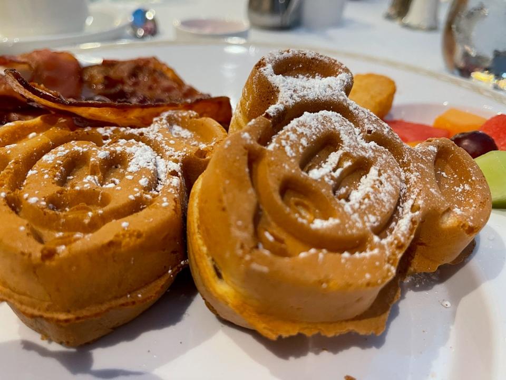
**Checking: how far is point <218, 238> from the breakfast food on plate at <322, 206>? A rough figure will do.**
As the crow flies, point <218, 238> to the breakfast food on plate at <322, 206> is 3 centimeters.

**Need depth of the red grape at <475, 143> from the camera. A rough figure will do.**
Along the camera's viewing axis, the red grape at <475, 143> is 26 centimeters out.

**Need the closer of the fresh fruit piece at <415, 131> and the breakfast food on plate at <322, 206> to the camera.**
Comparing the fresh fruit piece at <415, 131> and the breakfast food on plate at <322, 206>, the smaller distance from the camera belongs to the breakfast food on plate.

**From where the camera stands, is the crispy bacon at <116, 108> or the cantaloupe chunk at <458, 121> closer?**
The nearer to the camera, of the crispy bacon at <116, 108> and the cantaloupe chunk at <458, 121>, is the crispy bacon.

**Need to know how much deeper point <191, 157> is than point <218, 238>. A rough figure will do.**
The difference in camera distance, point <191, 157> minus point <218, 238>, is 3 centimeters.

**From the fresh fruit piece at <415, 131>, how far is point <146, 317>? A rough figure will do.**
The segment joining the fresh fruit piece at <415, 131> and point <146, 317> has a length of 16 centimeters.

